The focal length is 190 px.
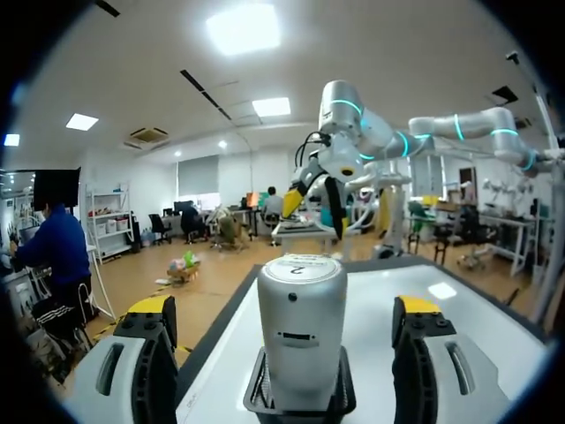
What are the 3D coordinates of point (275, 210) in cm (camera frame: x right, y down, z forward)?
(-23.3, -16.7, 389.1)

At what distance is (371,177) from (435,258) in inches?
50.07

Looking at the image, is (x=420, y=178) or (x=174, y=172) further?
(x=174, y=172)

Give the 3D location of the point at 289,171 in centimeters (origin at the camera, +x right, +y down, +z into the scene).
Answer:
(5.5, -126.4, 493.6)

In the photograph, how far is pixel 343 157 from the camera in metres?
0.305

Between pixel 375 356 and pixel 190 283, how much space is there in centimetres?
245.8

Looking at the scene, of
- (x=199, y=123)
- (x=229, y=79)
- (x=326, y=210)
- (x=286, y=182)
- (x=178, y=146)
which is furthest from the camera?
(x=286, y=182)

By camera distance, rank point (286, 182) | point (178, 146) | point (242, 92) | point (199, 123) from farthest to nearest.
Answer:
1. point (286, 182)
2. point (178, 146)
3. point (199, 123)
4. point (242, 92)

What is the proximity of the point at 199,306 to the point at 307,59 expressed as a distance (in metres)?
2.959

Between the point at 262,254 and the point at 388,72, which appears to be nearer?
the point at 388,72

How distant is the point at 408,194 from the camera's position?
4157mm

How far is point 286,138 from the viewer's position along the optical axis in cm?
432.1

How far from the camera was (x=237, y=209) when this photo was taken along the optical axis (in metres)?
4.801

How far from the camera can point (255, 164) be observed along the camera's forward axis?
4.918m

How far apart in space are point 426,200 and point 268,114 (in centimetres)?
415.7

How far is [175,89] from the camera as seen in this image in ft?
5.737

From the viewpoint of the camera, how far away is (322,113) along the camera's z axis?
368 mm

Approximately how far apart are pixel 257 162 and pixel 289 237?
13.061 feet

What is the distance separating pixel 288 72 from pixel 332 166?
2347mm

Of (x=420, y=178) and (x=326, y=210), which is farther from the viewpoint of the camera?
(x=420, y=178)

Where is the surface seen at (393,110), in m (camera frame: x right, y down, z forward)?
(2.001, -2.034, 2.678)

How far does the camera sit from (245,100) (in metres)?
2.501

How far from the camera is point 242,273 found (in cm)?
249.9
